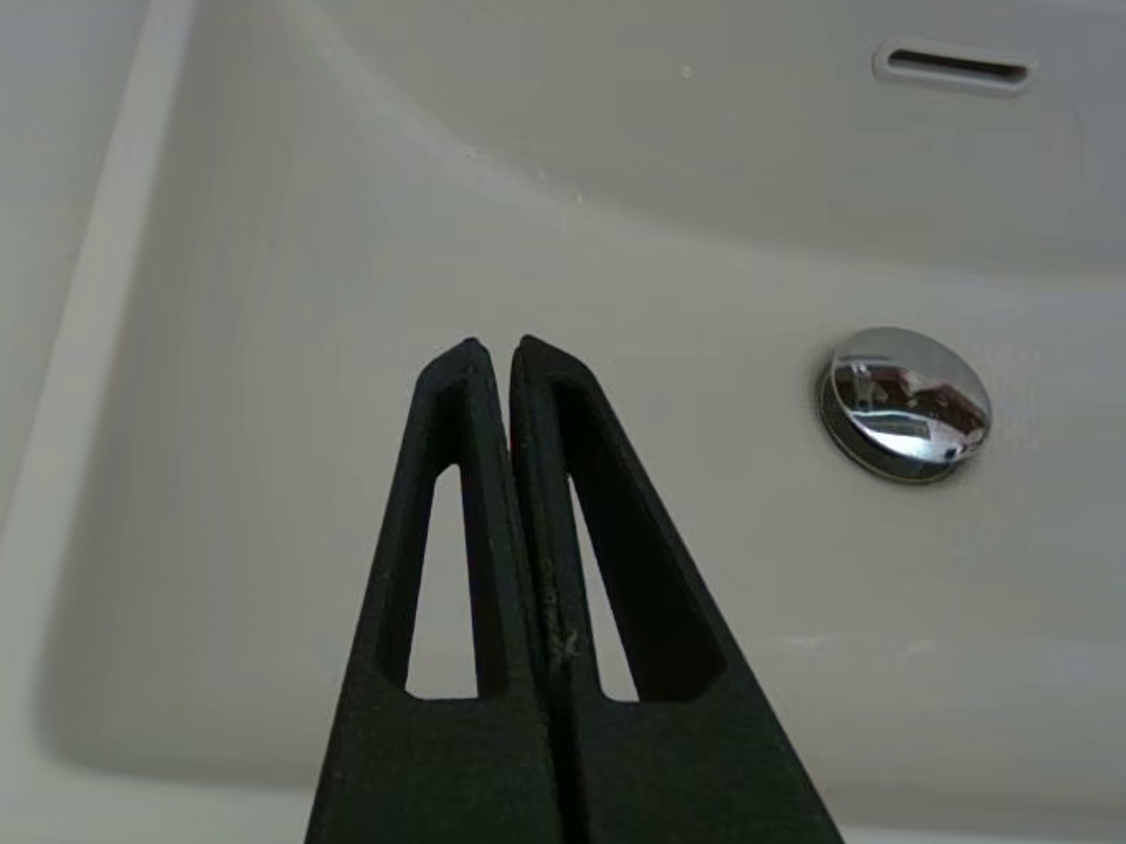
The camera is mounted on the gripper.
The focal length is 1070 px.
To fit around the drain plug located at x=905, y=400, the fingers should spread 68 mm.
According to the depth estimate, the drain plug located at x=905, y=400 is 437 mm from the camera.
